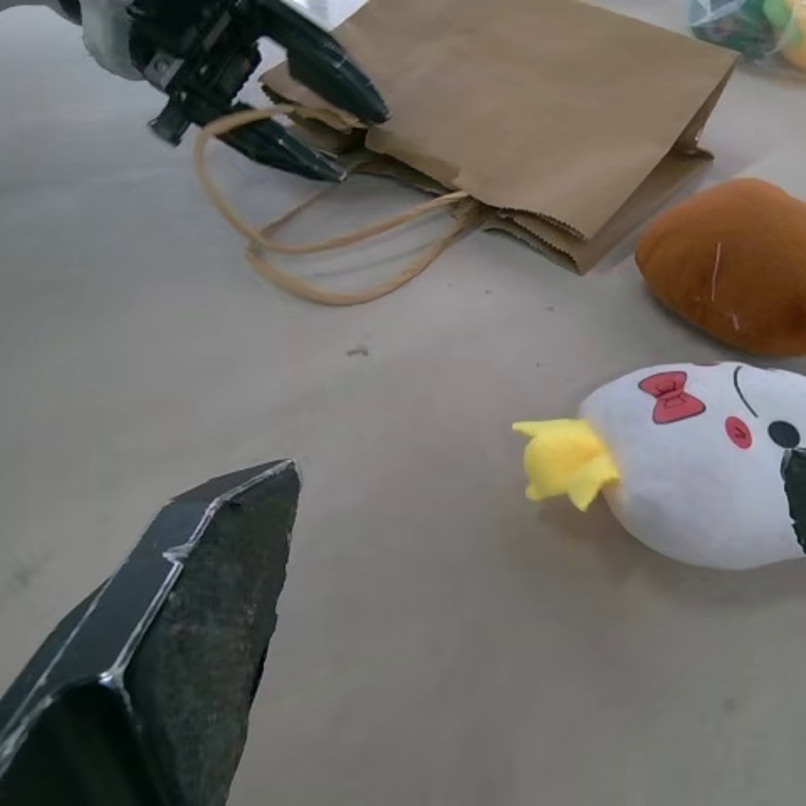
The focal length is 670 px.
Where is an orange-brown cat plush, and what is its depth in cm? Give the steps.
Pixel: (778, 276)
Edge pixels: (731, 345), (795, 199)
Size in the image = sqrt((795 - 731)**2 + (345 - 199)**2) = 159 px
Physical size ~ 5.9 cm
Depth = focal length * physical size / size in the image = 670 * 5.9 / 159 = 24.9 cm
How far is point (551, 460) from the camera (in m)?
0.189
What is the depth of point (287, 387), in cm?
25.0
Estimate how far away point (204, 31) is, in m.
0.289
